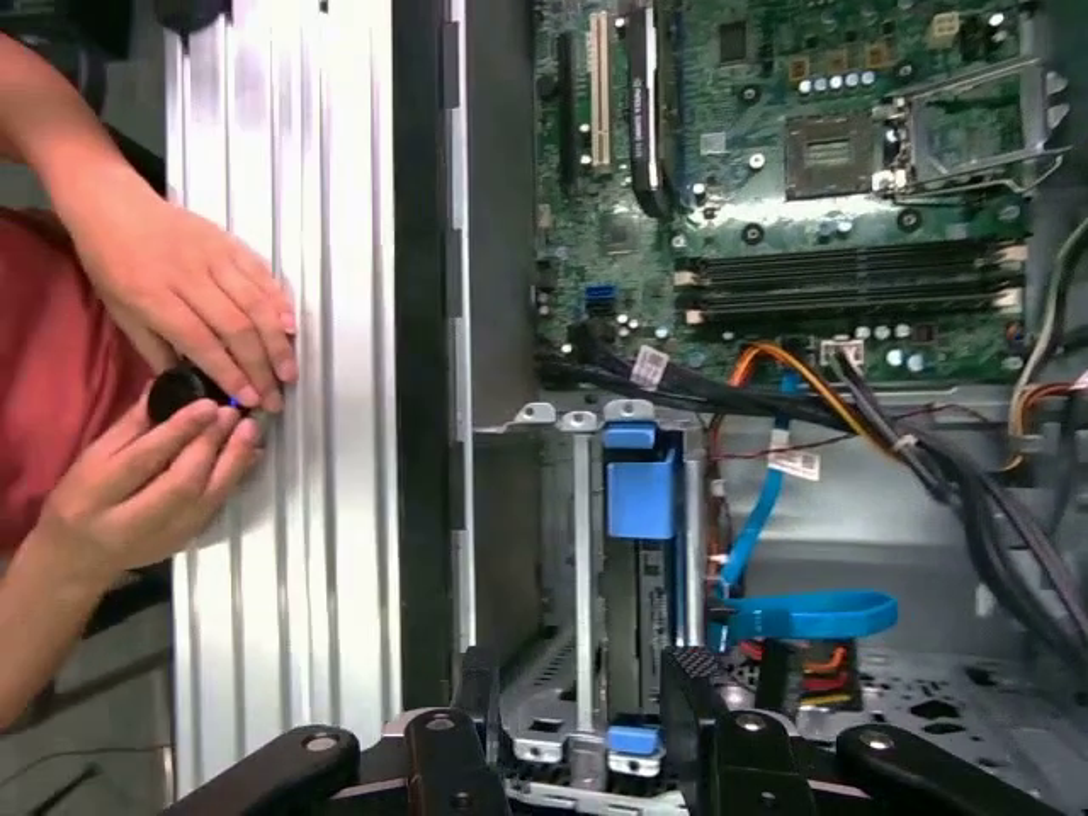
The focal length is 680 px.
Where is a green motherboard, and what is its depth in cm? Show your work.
Pixel: (731, 199)
Edge pixels: (538, 193), (1029, 193)
Size in the image = 1029 - 538 = 491 px
Physical size ≈ 24.7 cm
Depth = focal length · physical size / size in the image = 680 · 24.7 / 491 = 34.2 cm
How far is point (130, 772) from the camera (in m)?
1.365
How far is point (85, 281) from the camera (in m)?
0.625
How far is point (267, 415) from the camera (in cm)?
46.6
